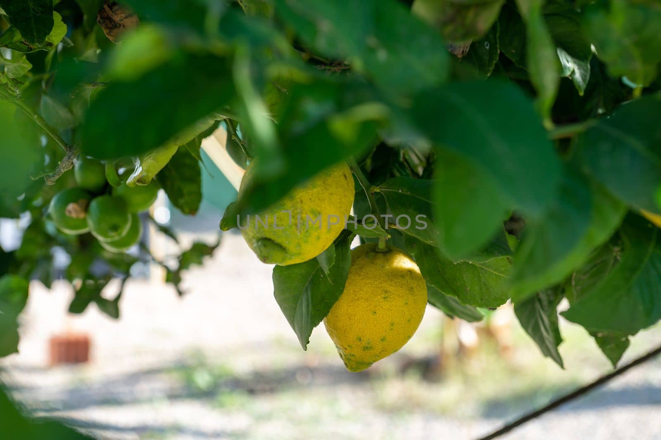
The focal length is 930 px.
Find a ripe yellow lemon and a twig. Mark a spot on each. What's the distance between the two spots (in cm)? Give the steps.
Ripe yellow lemon: pixel (376, 306), depth ≈ 72.7 cm
Twig: pixel (369, 195), depth ≈ 74.5 cm
Gap in the image plane ≈ 8.8 cm
Depth gap = 74.5 - 72.7 = 1.8 cm
Distance = √(gap in the image plane² + depth gap²) = √(8.8² + 1.8²) = 9.0 cm
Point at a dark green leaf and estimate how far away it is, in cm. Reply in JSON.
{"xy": [149, 109], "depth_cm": 44.9}
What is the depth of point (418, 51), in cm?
47.1
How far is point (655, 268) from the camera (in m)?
0.557
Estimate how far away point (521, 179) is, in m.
0.439
